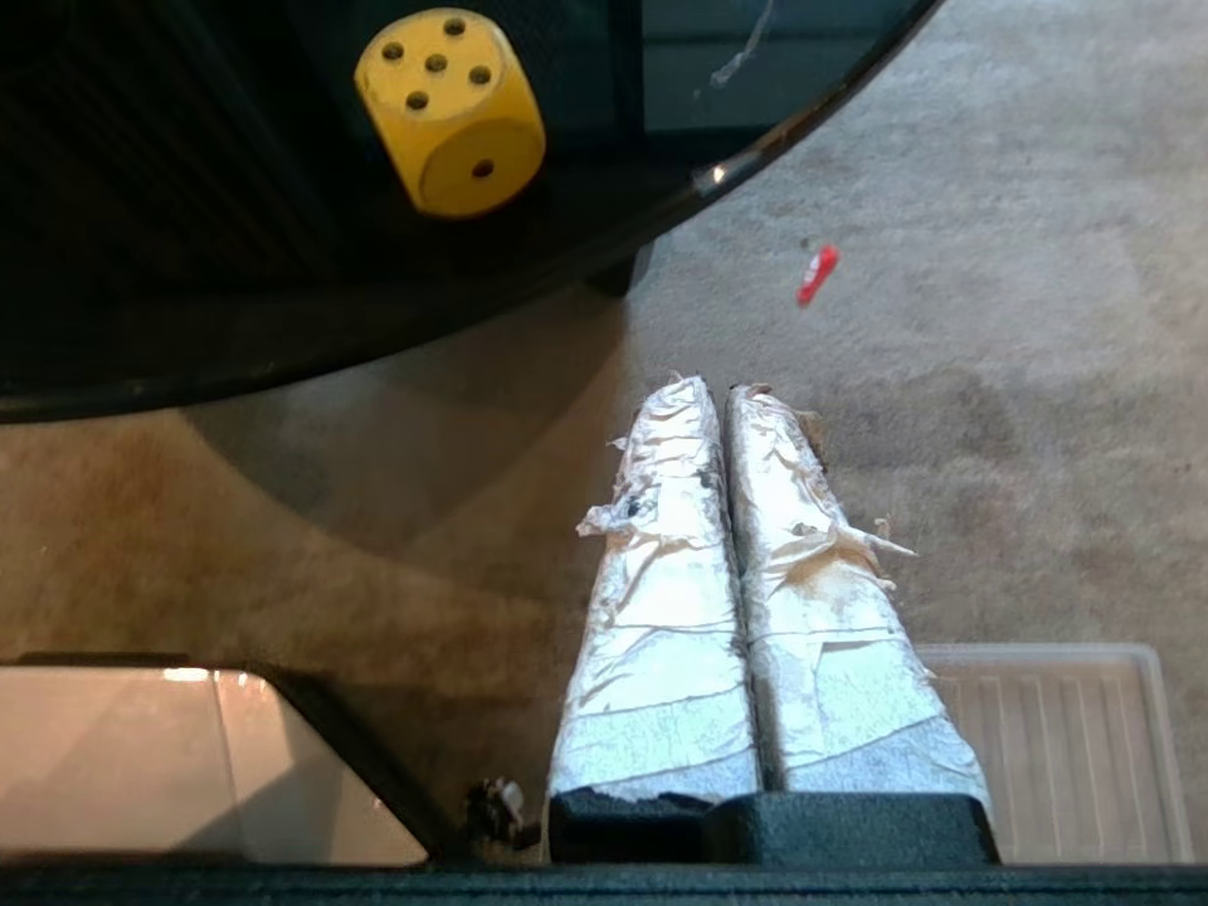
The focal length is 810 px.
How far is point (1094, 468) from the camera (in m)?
0.72
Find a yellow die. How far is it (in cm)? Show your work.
Pixel: (451, 111)
Opposite edges: (384, 145), (526, 76)
Apparent span = sqrt((526 - 384)^2 + (145 - 76)^2) = 158 px
True span ≈ 5.2 cm
Depth = focal length * true span / apparent span = 810 * 5.2 / 158 = 26.7 cm
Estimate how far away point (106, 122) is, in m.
0.32
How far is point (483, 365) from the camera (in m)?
0.76
